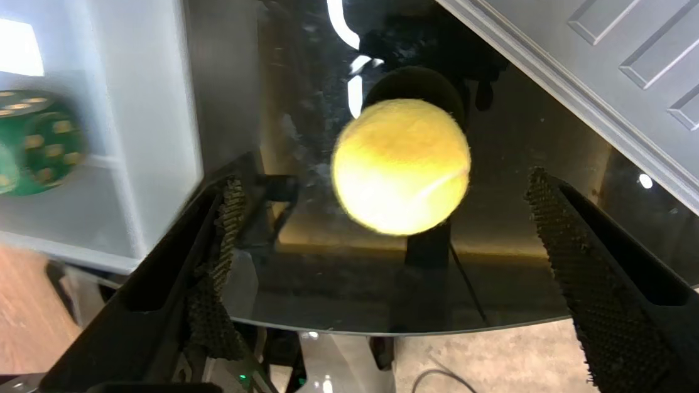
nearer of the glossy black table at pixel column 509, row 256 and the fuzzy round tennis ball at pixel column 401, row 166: The fuzzy round tennis ball.
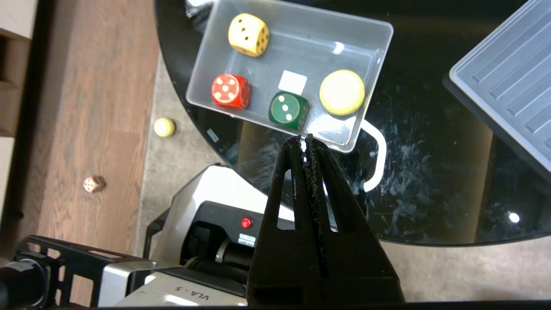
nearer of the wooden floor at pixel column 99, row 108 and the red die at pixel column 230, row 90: The red die.
